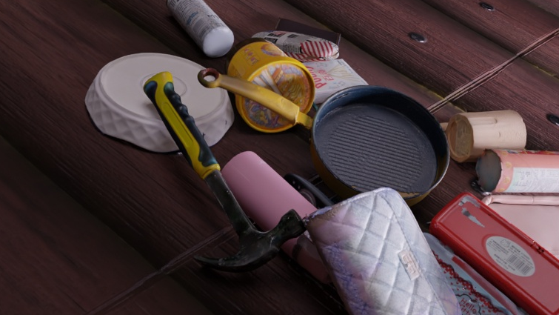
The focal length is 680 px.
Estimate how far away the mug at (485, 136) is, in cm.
112.3
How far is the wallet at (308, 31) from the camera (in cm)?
126.1
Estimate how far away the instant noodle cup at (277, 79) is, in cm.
102.4
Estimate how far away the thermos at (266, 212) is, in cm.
83.4
